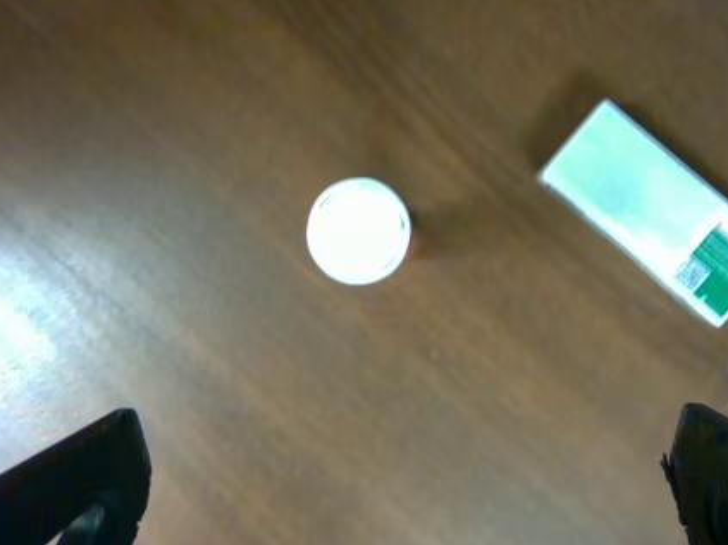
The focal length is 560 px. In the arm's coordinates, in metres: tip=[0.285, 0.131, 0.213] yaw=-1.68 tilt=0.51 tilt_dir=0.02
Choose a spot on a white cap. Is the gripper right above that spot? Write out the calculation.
White cap: pixel (357, 227)
Where the gripper would land: (439, 318)
Error right in the picture ≈ -0.025 m
Error up in the picture ≈ 0.042 m
Picture right, in the arm's axes = (cos(yaw), sin(yaw)) = (cos(-1.68), sin(-1.68)) = (-0.109, -0.994)
Picture up, in the arm's axes = (-sin(yaw), cos(yaw)) = (0.994, -0.109)
Move = error right × picture right + error up × picture up = -0.025 × (-0.109, -0.994) + 0.042 × (0.994, -0.109) = (0.044, 0.020) m
New position = tip + move = (0.285, 0.131) + (0.044, 0.020) = (0.329, 0.151) m
Distance to move = √(0.044² + 0.020²) = 0.048 m
Lined up (within 0.02 m)? 0.048 ≥ 0.02, so no
